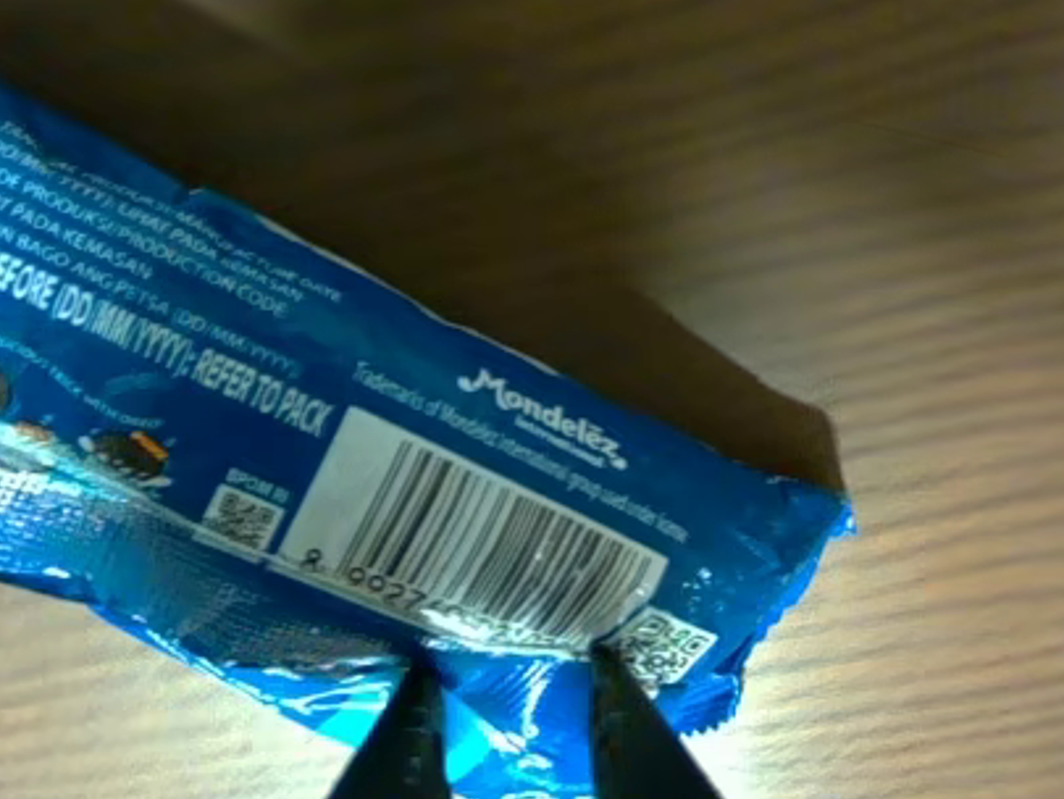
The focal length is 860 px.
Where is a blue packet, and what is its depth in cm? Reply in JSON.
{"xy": [35, 374], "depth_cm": 8.6}
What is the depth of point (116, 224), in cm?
8.5
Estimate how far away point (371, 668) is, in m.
0.098
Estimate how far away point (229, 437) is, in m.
0.089
